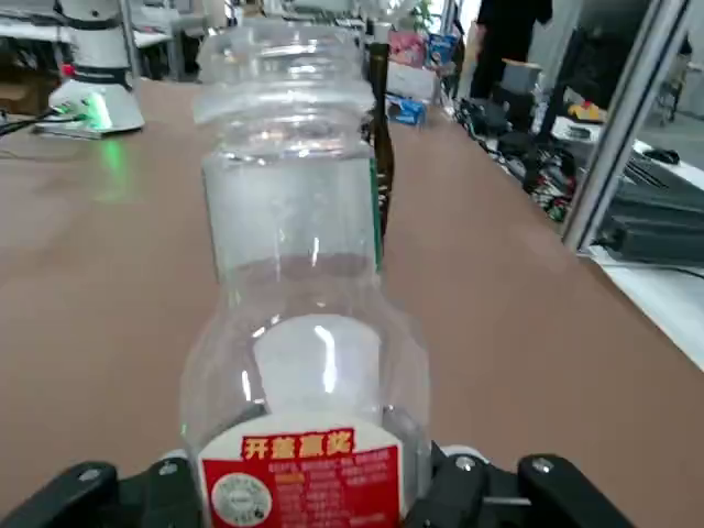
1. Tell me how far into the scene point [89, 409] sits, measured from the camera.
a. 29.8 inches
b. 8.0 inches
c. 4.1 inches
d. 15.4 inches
d. 15.4 inches
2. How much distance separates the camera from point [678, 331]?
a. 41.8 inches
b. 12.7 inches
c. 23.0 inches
c. 23.0 inches
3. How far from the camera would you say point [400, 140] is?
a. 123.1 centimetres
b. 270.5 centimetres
a. 123.1 centimetres
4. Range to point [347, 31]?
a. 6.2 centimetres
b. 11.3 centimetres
b. 11.3 centimetres
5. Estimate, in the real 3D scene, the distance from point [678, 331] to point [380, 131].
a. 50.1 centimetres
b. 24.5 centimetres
a. 50.1 centimetres
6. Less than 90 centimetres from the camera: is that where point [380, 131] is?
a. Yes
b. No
a. Yes
